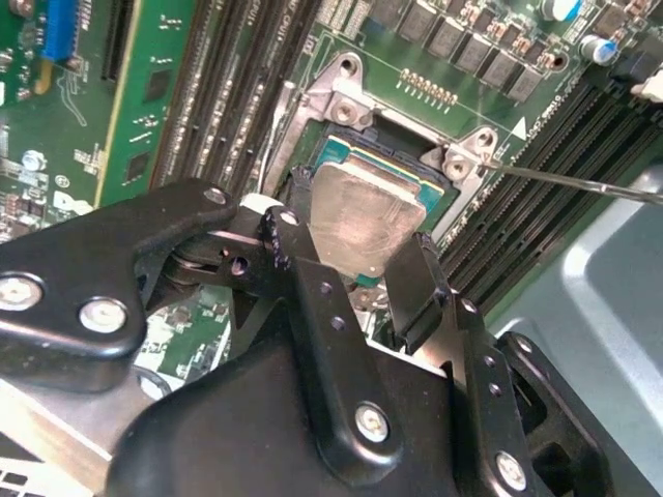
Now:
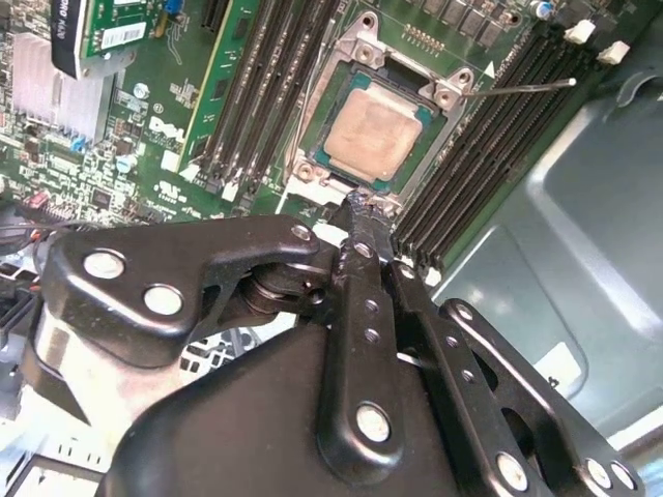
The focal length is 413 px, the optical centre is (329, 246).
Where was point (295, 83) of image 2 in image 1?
[247, 150]
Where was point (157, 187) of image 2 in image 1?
hidden
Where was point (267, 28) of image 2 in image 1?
[203, 76]
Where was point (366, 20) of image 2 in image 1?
[345, 63]
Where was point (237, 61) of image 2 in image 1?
[162, 124]
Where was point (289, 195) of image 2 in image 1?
hidden
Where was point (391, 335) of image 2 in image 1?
on the gripper
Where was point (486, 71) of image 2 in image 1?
[514, 131]
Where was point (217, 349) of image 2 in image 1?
hidden
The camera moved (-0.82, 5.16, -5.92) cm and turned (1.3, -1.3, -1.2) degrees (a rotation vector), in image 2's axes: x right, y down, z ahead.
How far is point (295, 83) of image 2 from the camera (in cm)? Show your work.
Match in image 1: (247, 150)
Lens distortion: small
Corrected for the turn = (247, 150) rotated by (-1.3, 1.3, 1.2) degrees = (259, 159)
Disparity in y = 159 - 83 = 76 px
Pixels from centre = 159 - 246 = -87 px
Depth = (focal length * move down - pixels from centre * move ahead) / disparity = (413 * 5.16 - (-87) * (-5.92)) / 76 = (2131.08 - 515.04) / 76 = 1616.04 / 76 = 21.3 cm
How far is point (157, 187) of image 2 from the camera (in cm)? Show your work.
Match in image 1: hidden, so can't triangulate
Depth by eye: about 25.1 cm
